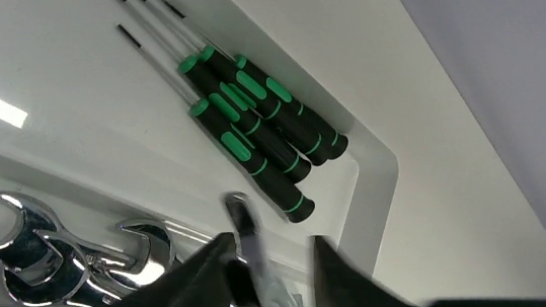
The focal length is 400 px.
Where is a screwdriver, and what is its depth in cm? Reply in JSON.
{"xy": [298, 207], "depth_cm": 24.4}
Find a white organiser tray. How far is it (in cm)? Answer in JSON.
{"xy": [106, 146], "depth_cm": 17.5}
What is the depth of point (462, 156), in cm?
46.3
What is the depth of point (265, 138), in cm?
22.2
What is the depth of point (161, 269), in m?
0.197
